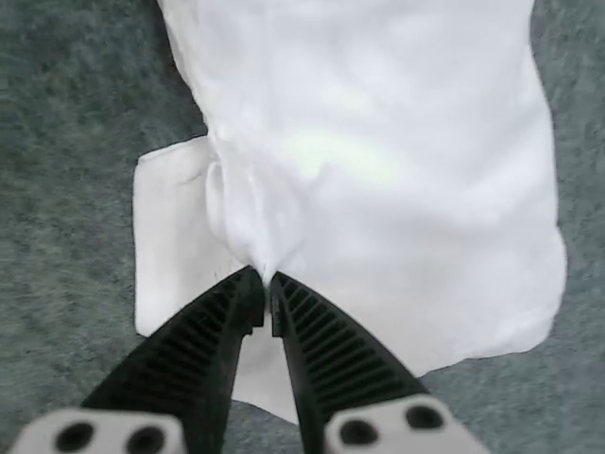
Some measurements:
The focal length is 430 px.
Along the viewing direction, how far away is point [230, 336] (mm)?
105
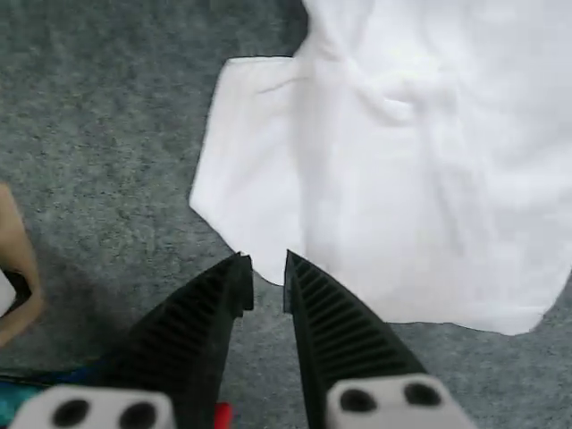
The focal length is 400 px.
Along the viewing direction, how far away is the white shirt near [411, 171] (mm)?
205
